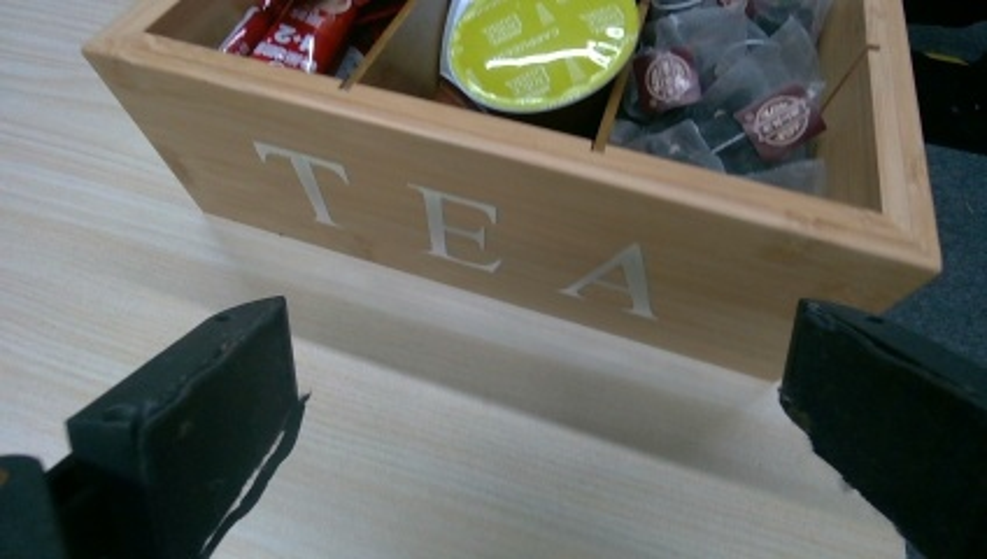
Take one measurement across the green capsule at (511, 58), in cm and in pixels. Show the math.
Physical span ≈ 5.4 cm
Endpoints: (441, 58), (629, 58)
Span in the image = 629 - 441 = 188 px
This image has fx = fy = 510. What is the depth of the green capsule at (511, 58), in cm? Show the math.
Distance = focal length · physical span / span in the image = 510 · 5.4 / 188 = 14.6 cm
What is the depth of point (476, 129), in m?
0.13
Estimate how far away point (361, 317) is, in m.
0.18
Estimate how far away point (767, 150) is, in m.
0.17
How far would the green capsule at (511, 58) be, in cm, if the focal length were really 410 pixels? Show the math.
Distance = focal length · physical span / span in the image = 410 · 5.4 / 188 = 11.8 cm
